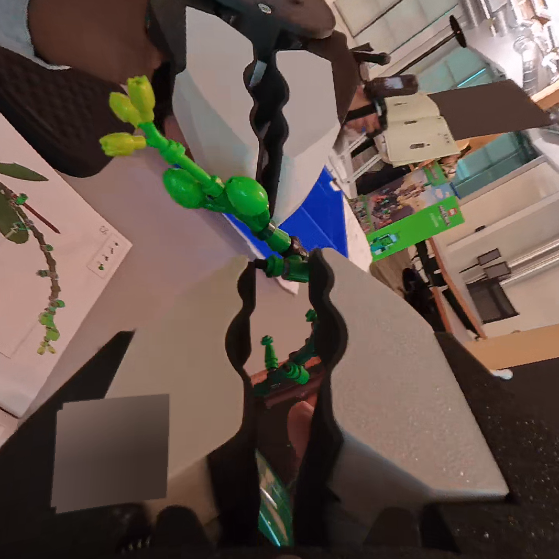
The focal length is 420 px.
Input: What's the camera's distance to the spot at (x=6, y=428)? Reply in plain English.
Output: I'd estimate 25.3 cm.
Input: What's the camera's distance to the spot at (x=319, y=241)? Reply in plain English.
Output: I'd estimate 60.3 cm.
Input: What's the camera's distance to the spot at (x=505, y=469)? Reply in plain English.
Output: I'd estimate 6.4 cm.
